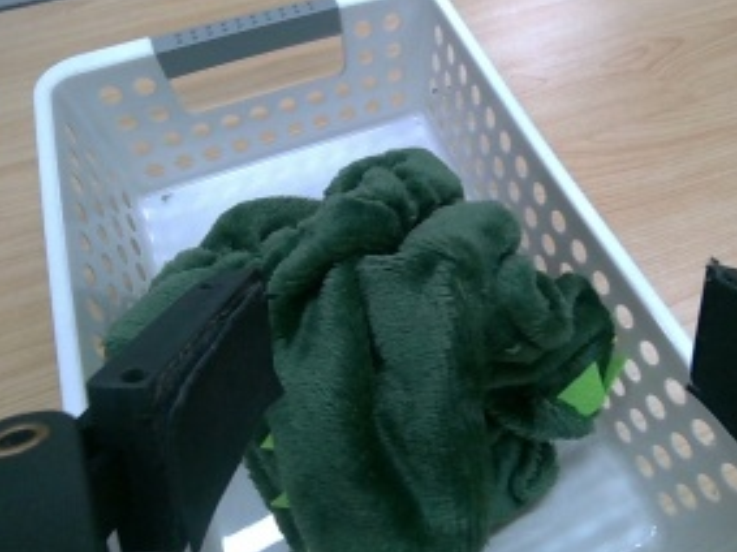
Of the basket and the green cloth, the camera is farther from the basket.
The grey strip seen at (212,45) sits 237 mm from the camera.
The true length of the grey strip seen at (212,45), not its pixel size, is 76 mm.
